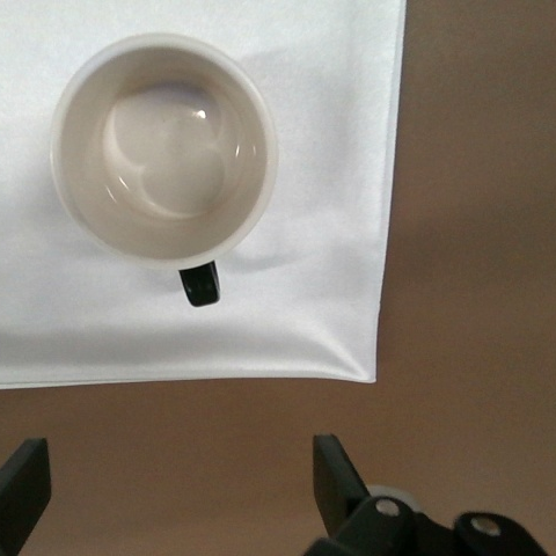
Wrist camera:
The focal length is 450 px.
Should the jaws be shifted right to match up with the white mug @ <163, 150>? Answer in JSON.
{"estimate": false}

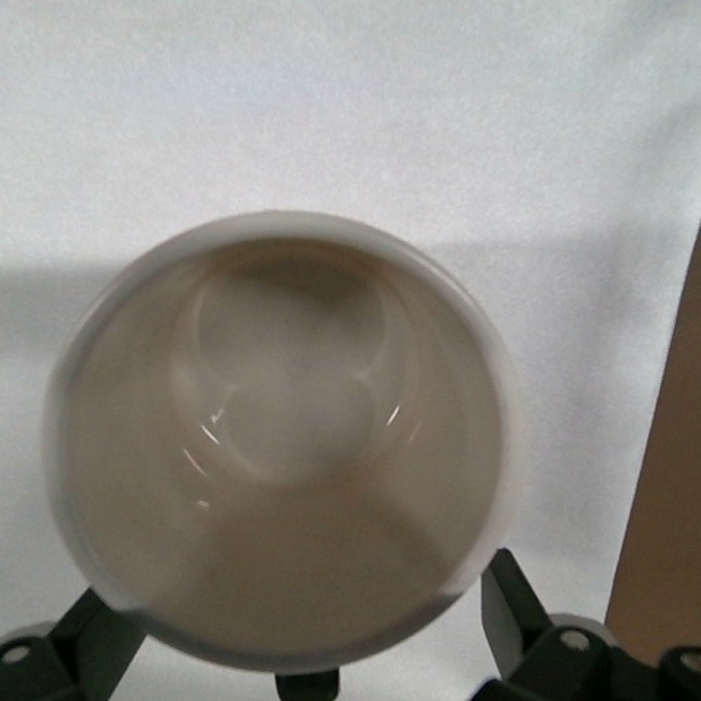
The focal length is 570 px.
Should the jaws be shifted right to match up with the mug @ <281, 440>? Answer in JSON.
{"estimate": false}

